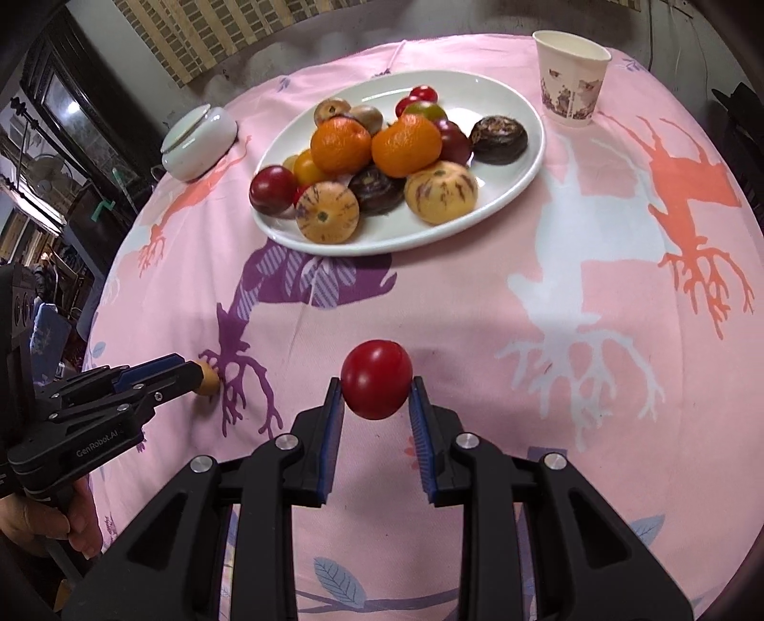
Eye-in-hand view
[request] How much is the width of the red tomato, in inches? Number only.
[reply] 1.1
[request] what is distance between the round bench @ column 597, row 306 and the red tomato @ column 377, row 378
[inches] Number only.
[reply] 5.3
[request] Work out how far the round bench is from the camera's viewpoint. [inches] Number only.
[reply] 5.4
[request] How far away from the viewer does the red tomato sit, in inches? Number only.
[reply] 4.3
